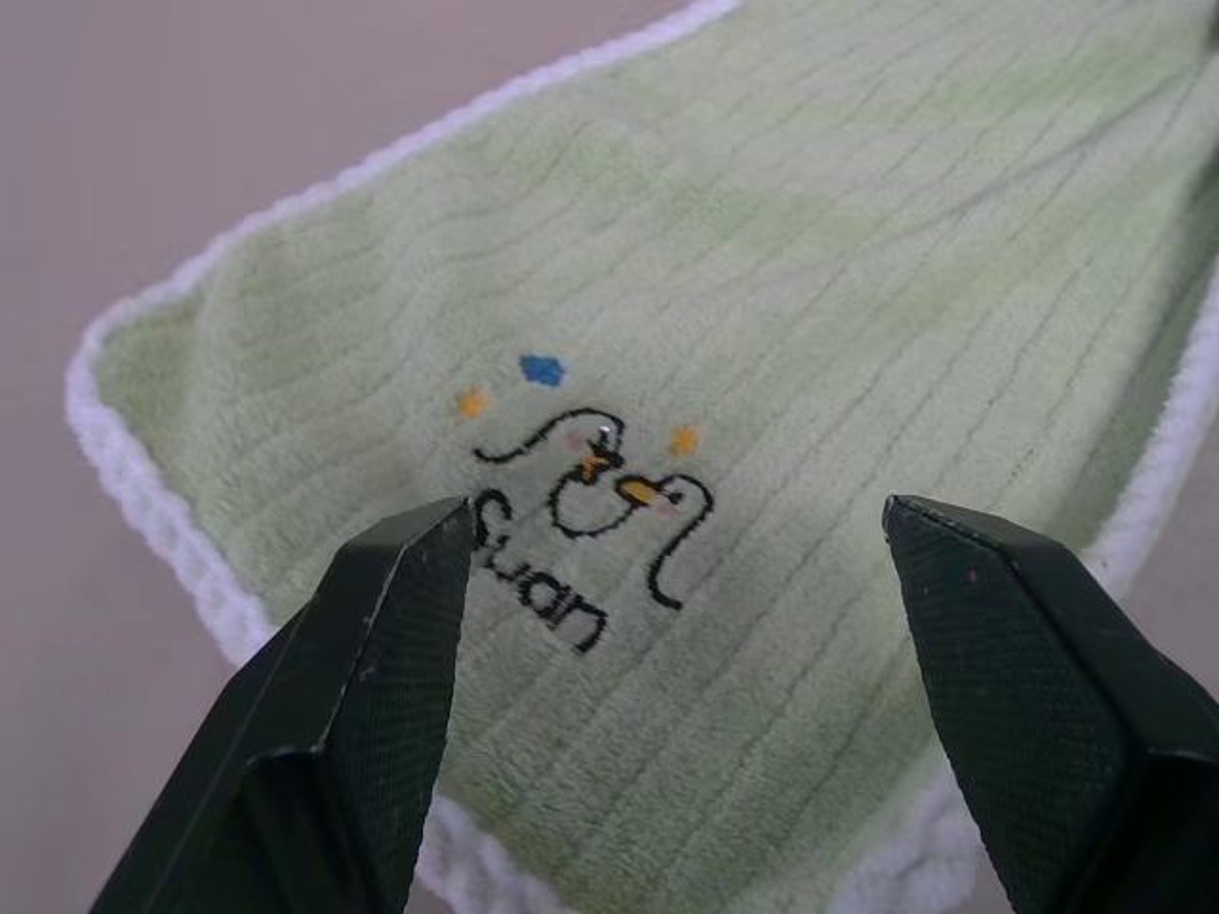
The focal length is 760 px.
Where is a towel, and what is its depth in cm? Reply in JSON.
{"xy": [759, 267], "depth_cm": 18.4}
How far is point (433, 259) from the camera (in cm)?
18.1
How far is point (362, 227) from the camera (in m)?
0.18
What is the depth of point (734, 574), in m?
0.14
